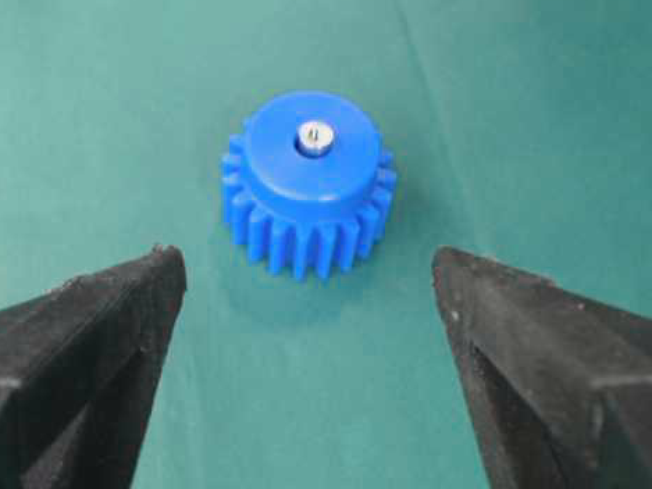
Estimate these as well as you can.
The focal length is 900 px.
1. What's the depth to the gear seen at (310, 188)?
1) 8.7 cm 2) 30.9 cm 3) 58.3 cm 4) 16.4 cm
2
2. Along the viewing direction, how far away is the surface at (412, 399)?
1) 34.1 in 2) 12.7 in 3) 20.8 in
2
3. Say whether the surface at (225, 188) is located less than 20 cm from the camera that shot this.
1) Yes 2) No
2
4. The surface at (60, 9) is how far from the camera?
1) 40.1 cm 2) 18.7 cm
1
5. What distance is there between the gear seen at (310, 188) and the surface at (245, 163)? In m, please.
0.026 m
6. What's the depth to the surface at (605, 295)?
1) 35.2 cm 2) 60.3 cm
1
